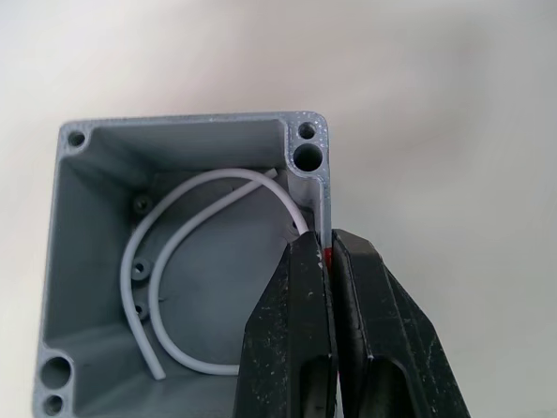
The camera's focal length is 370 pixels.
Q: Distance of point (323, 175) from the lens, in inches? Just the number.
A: 3.5
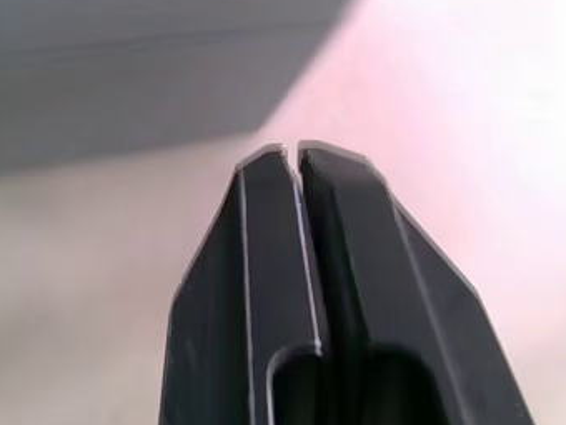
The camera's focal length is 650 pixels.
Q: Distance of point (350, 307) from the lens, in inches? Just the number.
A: 2.5
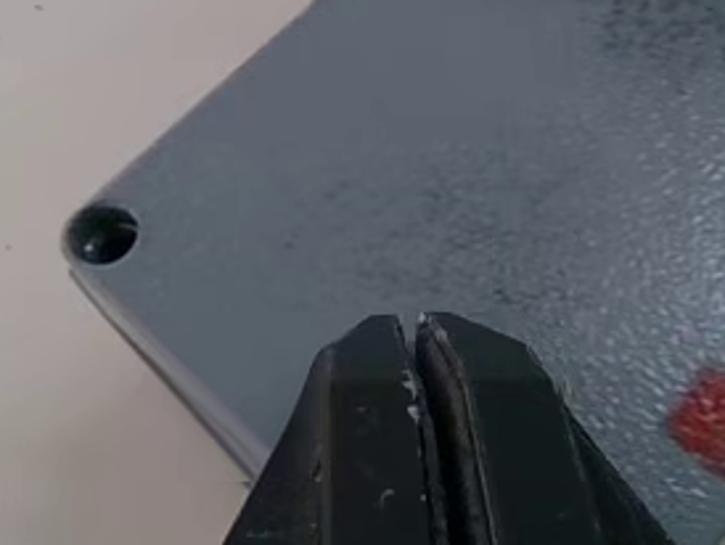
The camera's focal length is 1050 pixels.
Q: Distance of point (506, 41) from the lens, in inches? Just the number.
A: 4.8
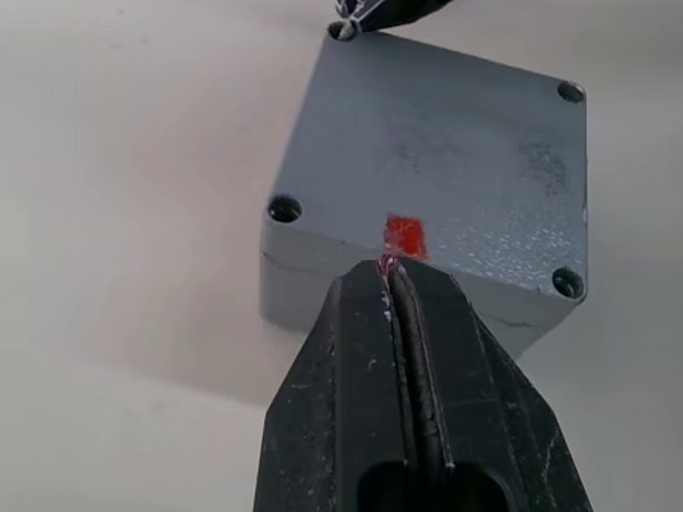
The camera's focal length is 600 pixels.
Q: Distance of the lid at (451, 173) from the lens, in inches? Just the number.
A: 5.8
